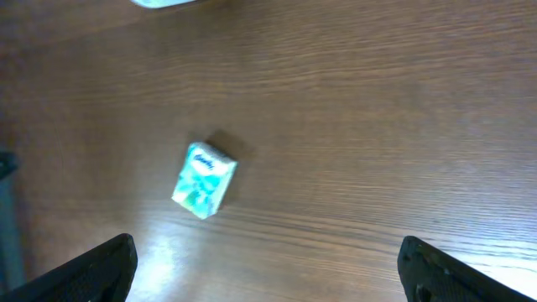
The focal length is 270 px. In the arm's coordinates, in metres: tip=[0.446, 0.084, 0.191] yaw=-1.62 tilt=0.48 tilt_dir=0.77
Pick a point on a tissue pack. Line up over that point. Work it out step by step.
Tissue pack: at (205, 174)
Spot straight below the gripper: (335, 164)
Offset right in the image ≈ -0.136 m
Offset up in the image ≈ -0.015 m
Image right, in the arm's axes = (cos(yaw), sin(yaw)) = (cos(-1.62), sin(-1.62)) = (-0.049, -0.999)
Image up, in the arm's axes = (-sin(yaw), cos(yaw)) = (0.999, -0.049)
Move = offset right × image right + offset up × image up = -0.136 × (-0.049, -0.999) + (-0.015) × (0.999, -0.049) = (-0.008, 0.137) m
Goal = tip + move = (0.446, 0.084) + (-0.008, 0.137) = (0.438, 0.221) m
Distance to move = √((-0.008)² + 0.137²) = 0.137 m
Lined up before moving (within 0.02 m)? 0.137 ≥ 0.02, so no
